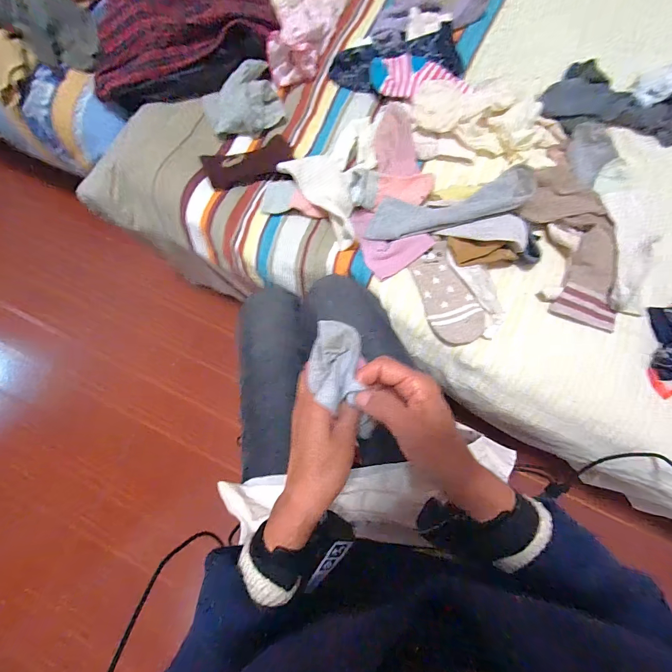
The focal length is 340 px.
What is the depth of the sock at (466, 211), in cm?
46.6
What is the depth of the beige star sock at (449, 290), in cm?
46.7
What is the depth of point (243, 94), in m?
0.51
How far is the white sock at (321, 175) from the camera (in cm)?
48.3
